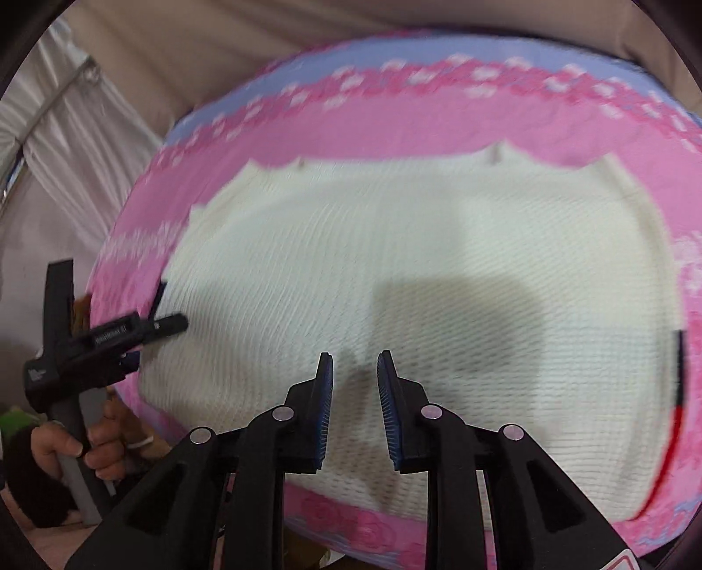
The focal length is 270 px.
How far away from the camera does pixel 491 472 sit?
0.061m

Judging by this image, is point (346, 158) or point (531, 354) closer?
point (531, 354)

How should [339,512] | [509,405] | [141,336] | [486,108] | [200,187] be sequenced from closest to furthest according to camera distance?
1. [509,405]
2. [339,512]
3. [141,336]
4. [486,108]
5. [200,187]

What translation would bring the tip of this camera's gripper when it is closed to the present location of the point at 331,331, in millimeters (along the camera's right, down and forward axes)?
(-14, -15, 29)

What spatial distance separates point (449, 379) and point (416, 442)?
6.5cm

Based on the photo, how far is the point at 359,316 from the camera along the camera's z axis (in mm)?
156

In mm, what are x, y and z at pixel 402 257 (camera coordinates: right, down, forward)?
(30, -23, 163)

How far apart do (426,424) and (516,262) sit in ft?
0.371

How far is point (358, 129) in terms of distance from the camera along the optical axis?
0.838 ft

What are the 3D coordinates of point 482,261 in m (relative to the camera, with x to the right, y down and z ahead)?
(0.076, -0.020, 0.145)

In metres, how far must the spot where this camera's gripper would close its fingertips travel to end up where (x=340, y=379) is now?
0.020

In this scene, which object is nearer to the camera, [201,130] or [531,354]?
[531,354]

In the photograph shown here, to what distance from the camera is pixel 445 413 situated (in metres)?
0.075

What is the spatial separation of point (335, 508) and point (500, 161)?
28.5cm

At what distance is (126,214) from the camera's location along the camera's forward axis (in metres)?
0.486

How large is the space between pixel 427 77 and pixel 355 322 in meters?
0.328

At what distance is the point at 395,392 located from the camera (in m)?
0.090

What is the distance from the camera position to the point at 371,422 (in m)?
0.130

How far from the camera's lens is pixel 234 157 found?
0.329m

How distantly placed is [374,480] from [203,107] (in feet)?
2.919

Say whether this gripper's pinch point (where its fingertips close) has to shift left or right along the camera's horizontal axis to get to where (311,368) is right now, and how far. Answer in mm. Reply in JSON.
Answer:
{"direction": "left", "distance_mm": 25}

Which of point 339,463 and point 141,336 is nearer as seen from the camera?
point 339,463

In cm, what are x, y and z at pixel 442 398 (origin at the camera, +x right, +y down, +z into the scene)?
(4.5, 5.2, 12.4)

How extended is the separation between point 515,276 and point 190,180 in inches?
18.30

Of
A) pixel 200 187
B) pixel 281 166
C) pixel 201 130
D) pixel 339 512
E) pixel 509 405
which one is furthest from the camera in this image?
pixel 201 130

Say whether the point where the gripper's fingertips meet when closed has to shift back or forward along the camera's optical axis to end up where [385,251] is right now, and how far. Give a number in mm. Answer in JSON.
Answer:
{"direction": "forward", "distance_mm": 40}

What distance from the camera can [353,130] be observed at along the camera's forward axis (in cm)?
25.7
